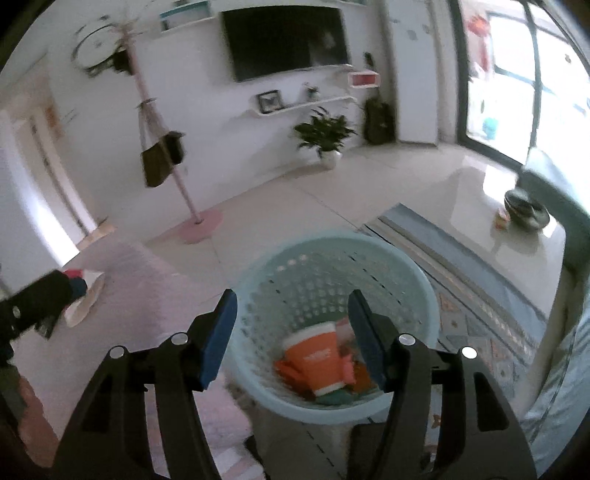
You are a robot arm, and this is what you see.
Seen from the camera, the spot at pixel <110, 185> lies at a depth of 126 centimeters.
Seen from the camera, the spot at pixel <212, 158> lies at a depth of 158 centimeters.
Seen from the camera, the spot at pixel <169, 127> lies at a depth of 129 centimeters.
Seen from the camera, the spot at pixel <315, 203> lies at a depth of 154 centimeters.
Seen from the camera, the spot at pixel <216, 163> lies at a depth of 162 centimeters.
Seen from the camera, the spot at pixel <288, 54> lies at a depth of 132 centimeters.
